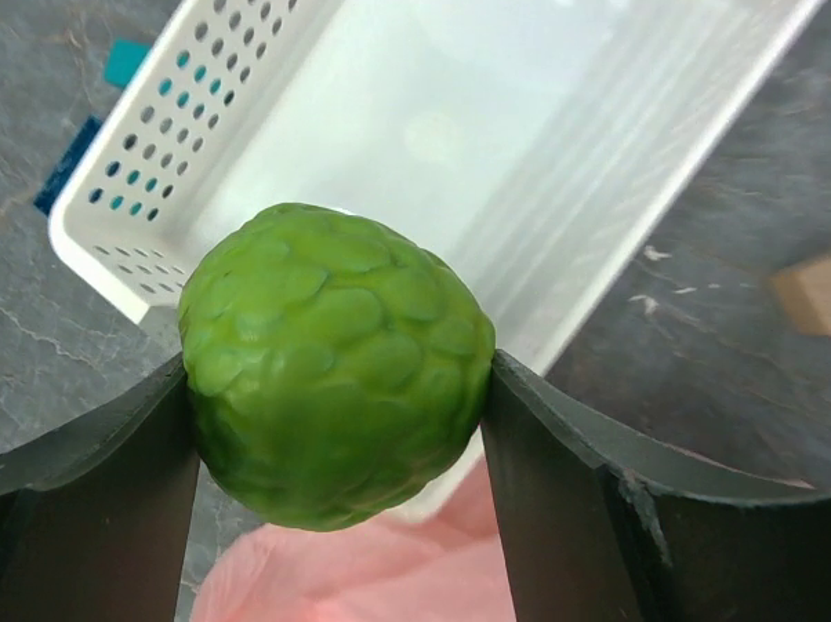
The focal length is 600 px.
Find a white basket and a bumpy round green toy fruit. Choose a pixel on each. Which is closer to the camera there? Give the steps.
White basket: pixel (481, 101), depth ~ 30.5 cm
Bumpy round green toy fruit: pixel (338, 333), depth ~ 11.1 cm
Comparison: 11.1 < 30.5
Closer: bumpy round green toy fruit
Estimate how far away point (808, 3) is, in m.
0.20
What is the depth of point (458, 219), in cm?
30.6
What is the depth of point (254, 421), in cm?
11.0
